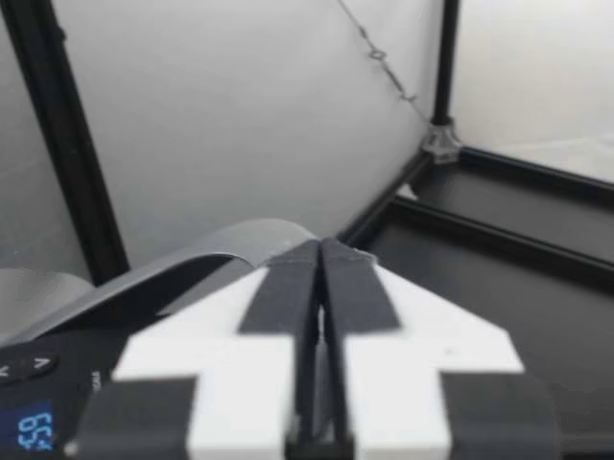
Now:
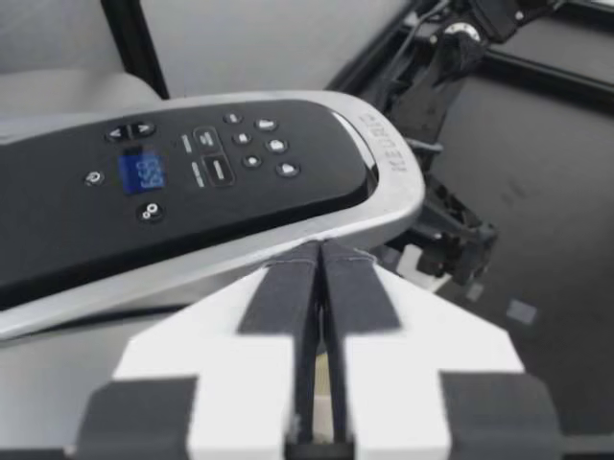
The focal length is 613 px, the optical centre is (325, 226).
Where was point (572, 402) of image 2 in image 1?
out of view
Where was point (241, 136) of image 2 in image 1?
hidden
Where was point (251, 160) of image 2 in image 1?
hidden
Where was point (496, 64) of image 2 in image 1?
[495, 241]
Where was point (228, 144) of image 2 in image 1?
hidden
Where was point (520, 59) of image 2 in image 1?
[521, 237]
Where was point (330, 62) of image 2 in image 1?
[318, 233]
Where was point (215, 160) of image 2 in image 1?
hidden
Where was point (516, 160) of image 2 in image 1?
[524, 352]
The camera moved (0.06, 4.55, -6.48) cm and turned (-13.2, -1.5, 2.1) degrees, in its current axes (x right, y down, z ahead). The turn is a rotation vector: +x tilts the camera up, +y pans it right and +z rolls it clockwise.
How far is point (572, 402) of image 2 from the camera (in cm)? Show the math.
In image 1: out of view, so can't triangulate
Estimated depth ~ 46.4 cm
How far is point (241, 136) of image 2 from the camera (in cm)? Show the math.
In image 1: hidden, so can't triangulate
Estimated depth ~ 27.1 cm
